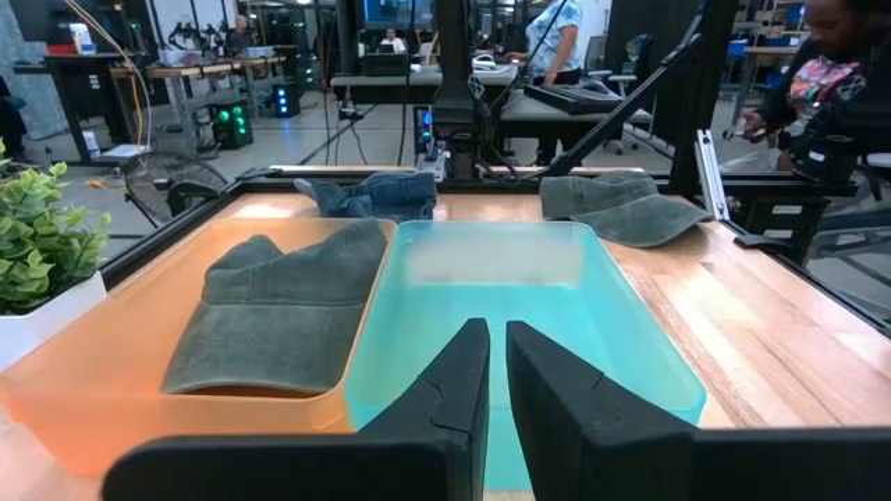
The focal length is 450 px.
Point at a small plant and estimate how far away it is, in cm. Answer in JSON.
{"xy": [50, 251], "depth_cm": 31.3}
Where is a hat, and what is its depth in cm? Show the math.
Location: (614, 202)
Opposite edges: (543, 179), (689, 227)
Apparent span = √((689 − 543)² + (227 − 179)²) = 154 px
Real span ≈ 20.8 cm
Depth = focal length × real span / apparent span = 450 × 20.8 / 154 = 60.8 cm
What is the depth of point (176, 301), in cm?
38.2
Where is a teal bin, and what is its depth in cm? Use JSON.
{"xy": [499, 272], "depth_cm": 46.9}
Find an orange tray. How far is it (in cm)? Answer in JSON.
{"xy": [81, 394], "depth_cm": 23.8}
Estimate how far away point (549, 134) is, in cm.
112.2
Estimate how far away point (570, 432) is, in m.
0.06
